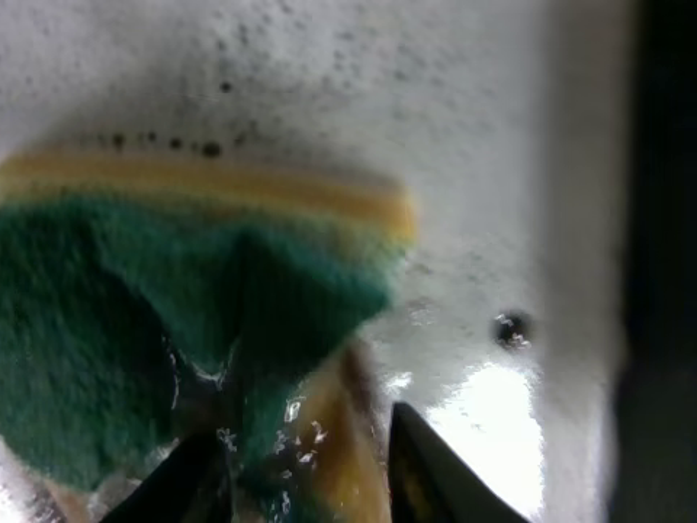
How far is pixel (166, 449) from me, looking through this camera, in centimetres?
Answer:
About 8.2 centimetres from the camera.
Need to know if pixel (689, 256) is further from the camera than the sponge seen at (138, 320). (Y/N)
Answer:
Y.
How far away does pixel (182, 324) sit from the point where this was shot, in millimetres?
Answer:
Approximately 78 millimetres.
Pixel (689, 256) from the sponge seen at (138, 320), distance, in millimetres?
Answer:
Approximately 111 millimetres.
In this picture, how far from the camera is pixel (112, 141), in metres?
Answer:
It's 0.085 metres away.
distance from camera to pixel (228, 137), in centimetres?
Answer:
8.9 centimetres from the camera.
